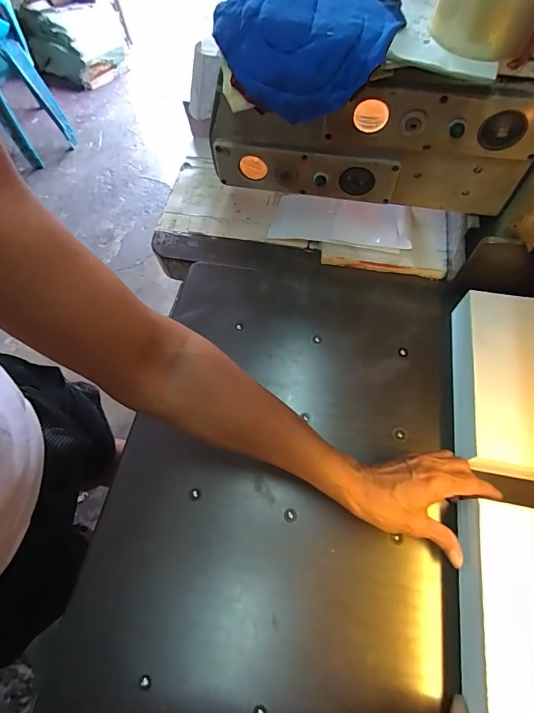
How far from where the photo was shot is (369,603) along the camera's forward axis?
418 millimetres

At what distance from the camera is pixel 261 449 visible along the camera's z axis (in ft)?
1.200

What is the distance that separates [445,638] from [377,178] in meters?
0.515

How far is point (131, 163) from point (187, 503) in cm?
219.1

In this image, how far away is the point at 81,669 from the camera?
400 mm

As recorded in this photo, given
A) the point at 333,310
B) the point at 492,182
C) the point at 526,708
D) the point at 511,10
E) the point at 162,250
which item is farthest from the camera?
the point at 162,250

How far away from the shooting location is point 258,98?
0.359 metres

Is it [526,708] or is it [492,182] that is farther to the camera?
[492,182]

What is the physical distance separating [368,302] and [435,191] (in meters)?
0.170

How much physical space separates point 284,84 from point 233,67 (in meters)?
0.057

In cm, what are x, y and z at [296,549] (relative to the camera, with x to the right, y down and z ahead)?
(3.4, 21.5, 44.4)

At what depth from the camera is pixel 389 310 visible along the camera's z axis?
21.71 inches

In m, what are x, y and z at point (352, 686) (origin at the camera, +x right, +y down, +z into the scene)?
(0.083, 0.317, 0.389)

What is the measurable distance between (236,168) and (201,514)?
0.435 metres

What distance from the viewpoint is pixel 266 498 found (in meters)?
0.463

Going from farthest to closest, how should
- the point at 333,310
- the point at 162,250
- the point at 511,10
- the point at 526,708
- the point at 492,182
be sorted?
the point at 162,250
the point at 333,310
the point at 492,182
the point at 526,708
the point at 511,10

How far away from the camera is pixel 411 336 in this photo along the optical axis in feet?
1.758

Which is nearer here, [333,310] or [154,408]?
[154,408]

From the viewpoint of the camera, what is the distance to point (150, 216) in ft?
6.273

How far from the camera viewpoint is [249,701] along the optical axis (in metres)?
0.390

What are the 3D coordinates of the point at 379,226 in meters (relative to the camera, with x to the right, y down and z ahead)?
(0.185, -0.214, 0.610)

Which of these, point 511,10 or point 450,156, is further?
point 450,156

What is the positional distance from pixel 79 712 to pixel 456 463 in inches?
17.32
